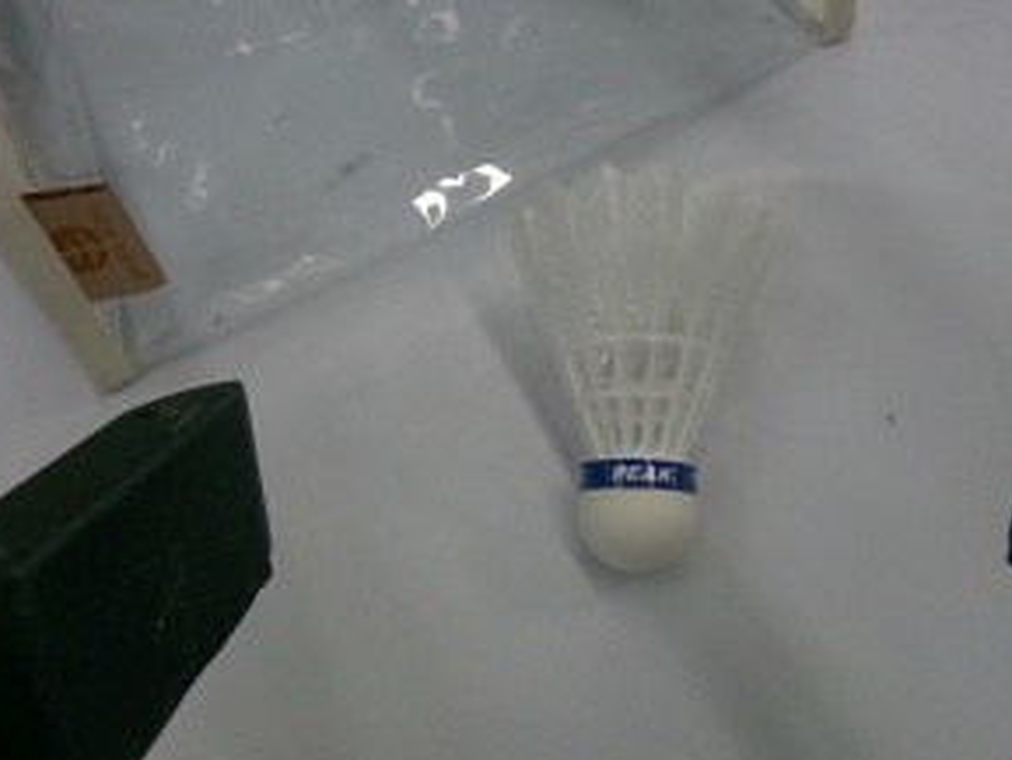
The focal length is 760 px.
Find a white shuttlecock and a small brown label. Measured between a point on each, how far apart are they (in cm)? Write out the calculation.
White shuttlecock: at (642, 250), depth ~ 15.5 cm
Small brown label: at (82, 218), depth ~ 16.7 cm
Offset across the image ~ 12.3 cm
Depth offset = 16.7 - 15.5 = 1.2 cm
Straight-line distance = sqrt(offset across the image**2 + depth offset**2) = sqrt(12.3**2 + 1.2**2) = 12.4 cm
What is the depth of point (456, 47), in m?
0.257
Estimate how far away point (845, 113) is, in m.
0.232
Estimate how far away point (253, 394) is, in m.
0.202
